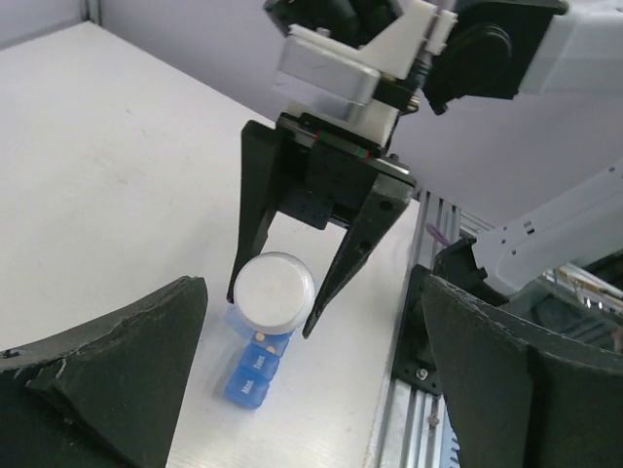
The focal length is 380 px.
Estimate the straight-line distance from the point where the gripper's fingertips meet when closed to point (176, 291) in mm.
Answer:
52

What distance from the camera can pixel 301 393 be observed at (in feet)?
1.370

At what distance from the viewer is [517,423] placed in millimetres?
77

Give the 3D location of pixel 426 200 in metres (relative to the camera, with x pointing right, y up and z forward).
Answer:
(0.222, 0.072, 0.737)

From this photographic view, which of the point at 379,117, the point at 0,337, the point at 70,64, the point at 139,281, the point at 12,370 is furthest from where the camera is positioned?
the point at 70,64

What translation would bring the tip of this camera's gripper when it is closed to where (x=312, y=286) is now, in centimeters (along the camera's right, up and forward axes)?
(0.1, -1.1, 7.8)

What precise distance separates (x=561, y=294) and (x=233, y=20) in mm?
788

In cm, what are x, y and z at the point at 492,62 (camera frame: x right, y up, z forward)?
(10.8, 10.4, 22.6)

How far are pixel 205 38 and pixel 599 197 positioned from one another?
2.167 ft

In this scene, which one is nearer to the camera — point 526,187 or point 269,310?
point 269,310

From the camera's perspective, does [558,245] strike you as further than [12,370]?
Yes

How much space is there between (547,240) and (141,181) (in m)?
0.490

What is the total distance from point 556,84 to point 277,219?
38.4 centimetres

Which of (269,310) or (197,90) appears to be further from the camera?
(197,90)

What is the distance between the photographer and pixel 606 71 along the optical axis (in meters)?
0.244

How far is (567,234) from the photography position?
1.185 feet

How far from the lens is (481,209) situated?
29.53 inches

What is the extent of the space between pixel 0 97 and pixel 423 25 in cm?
60.6

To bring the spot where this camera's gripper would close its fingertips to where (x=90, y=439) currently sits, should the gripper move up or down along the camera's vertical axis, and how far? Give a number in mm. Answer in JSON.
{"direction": "down", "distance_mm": 22}

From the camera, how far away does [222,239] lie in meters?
0.505

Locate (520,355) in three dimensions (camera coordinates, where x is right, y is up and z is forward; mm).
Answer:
(42, -24, 76)

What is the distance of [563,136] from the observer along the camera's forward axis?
0.619 m

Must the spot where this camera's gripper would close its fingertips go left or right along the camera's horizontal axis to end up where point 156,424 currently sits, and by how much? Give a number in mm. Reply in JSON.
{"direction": "left", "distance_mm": 43}

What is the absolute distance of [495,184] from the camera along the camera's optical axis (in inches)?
27.90

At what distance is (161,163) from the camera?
1.794 ft

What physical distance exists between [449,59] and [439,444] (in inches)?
16.26

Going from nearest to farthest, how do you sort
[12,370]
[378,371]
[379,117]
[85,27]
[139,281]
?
[12,370] → [379,117] → [139,281] → [378,371] → [85,27]
